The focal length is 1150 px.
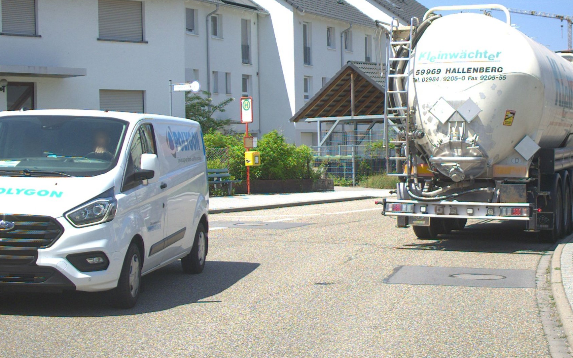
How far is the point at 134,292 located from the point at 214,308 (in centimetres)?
81

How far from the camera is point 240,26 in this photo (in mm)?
55768

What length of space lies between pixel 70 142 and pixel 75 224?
248cm

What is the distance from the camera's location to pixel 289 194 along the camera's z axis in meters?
34.7

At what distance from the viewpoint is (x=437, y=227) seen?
2005 centimetres

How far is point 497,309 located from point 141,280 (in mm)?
3580

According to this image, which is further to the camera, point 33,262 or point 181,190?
point 181,190

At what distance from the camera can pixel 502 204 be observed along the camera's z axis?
689 inches

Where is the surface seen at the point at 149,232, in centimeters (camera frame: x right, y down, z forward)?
(-136, 53, 1147)

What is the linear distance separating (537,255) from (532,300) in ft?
18.2

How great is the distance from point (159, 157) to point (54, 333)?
2.60 meters

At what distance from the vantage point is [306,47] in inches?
2275

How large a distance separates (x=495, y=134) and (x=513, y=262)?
2.13 meters

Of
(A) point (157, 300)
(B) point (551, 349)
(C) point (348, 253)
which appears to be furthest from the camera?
(C) point (348, 253)

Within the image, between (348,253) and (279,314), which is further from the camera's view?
(348,253)

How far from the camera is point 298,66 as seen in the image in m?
57.6

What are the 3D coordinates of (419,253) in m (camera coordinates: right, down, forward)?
(2.05, 1.14, 17.81)

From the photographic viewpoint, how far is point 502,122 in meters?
17.5

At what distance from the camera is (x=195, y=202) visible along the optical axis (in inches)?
535

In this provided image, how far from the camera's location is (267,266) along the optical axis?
15.5 metres

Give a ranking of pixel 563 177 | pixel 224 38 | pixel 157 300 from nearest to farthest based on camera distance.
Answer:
pixel 157 300, pixel 563 177, pixel 224 38

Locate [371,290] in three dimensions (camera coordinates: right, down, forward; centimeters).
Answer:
(96, 126, 1305)

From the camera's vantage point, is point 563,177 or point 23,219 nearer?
point 23,219
